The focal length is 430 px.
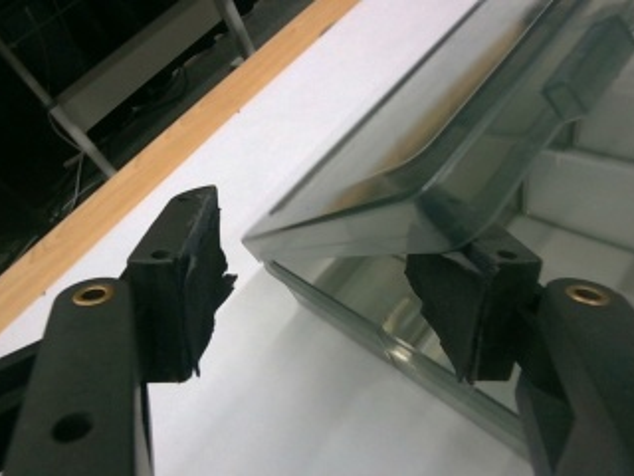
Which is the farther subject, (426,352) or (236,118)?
(236,118)

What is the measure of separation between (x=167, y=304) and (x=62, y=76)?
1.759 metres

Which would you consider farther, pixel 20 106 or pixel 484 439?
pixel 20 106

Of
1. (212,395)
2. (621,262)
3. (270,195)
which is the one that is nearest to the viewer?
(621,262)

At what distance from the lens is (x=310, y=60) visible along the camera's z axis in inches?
14.44

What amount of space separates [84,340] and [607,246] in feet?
0.652

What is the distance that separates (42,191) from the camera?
1.625 meters

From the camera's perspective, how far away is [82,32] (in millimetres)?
1498

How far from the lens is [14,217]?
133.6 centimetres

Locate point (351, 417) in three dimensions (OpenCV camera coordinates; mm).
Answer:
(14, 73, 175)

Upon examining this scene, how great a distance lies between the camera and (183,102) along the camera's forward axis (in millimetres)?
1889

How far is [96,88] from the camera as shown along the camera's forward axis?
4.787ft

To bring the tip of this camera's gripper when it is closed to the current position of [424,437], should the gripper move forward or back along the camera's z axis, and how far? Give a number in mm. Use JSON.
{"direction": "forward", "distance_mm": 51}

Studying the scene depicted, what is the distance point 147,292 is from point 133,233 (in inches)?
9.84

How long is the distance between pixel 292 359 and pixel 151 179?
241mm

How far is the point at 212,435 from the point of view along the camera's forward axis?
0.188 m

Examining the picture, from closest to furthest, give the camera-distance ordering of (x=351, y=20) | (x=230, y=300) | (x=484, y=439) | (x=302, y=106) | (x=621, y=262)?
(x=484, y=439) → (x=621, y=262) → (x=230, y=300) → (x=302, y=106) → (x=351, y=20)

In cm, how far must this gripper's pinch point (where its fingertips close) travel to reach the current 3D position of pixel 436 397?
9.4

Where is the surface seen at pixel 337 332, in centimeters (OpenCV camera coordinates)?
(0.9, 4.4, 20.0)

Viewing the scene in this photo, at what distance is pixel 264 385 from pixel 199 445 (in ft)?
0.125

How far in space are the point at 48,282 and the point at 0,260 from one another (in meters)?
1.610

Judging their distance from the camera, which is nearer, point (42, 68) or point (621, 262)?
point (621, 262)

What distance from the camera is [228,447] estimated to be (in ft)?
0.598

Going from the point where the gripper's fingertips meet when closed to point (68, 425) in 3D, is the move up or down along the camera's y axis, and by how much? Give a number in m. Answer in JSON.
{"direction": "down", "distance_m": 0.019}

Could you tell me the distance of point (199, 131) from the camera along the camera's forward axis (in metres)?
0.394

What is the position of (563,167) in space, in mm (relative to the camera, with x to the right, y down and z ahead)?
(99, -28, 179)

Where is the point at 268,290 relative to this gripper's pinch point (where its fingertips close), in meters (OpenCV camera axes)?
(-0.028, 0.026, 0.117)
